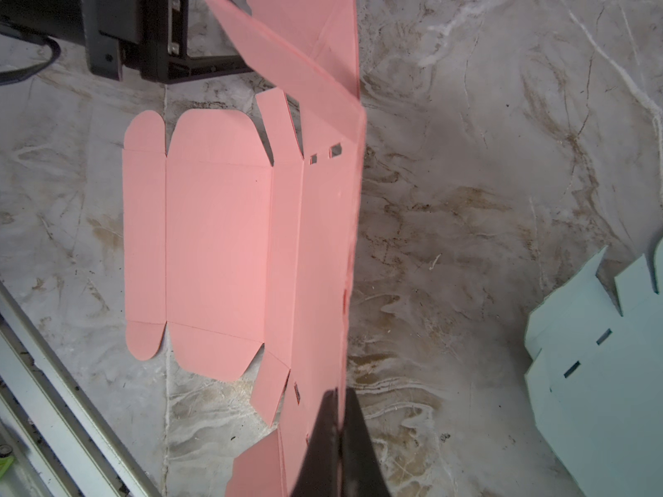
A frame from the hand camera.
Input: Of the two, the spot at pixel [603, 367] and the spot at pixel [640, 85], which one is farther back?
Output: The spot at pixel [640, 85]
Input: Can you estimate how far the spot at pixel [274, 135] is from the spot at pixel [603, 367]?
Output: 34.5 centimetres
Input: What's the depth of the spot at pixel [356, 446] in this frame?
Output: 6.9 centimetres
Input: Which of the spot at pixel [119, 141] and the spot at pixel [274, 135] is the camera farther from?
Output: The spot at pixel [119, 141]
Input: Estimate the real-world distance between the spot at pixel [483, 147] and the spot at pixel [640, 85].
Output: 19.0 centimetres
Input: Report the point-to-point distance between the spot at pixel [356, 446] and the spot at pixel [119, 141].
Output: 36.3 centimetres
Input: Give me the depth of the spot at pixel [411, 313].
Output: 26.2 centimetres
